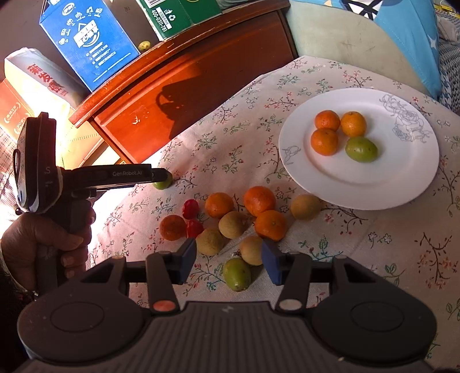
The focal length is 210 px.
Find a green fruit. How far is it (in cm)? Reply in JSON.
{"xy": [237, 273], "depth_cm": 17.4}
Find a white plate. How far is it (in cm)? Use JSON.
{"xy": [359, 197], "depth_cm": 17.2}
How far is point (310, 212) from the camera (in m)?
0.184
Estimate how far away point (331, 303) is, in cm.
5.3
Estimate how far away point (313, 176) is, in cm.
21.0
